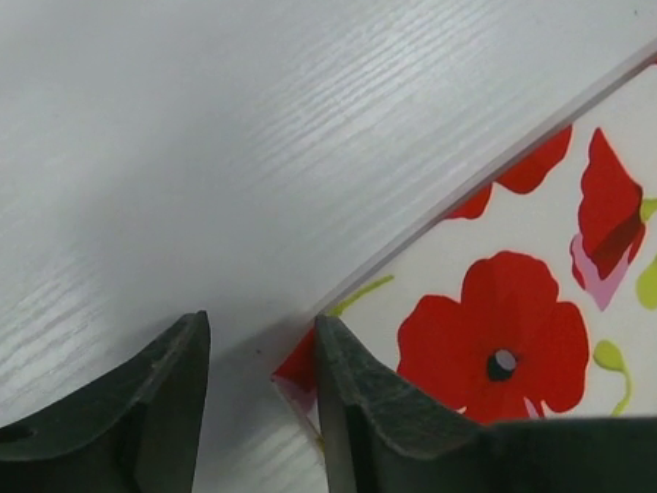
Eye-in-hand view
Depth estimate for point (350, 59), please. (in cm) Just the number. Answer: 15.0
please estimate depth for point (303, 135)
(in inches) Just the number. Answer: 5.8
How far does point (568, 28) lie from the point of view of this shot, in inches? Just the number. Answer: 6.4
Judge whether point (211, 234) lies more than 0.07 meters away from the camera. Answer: Yes.
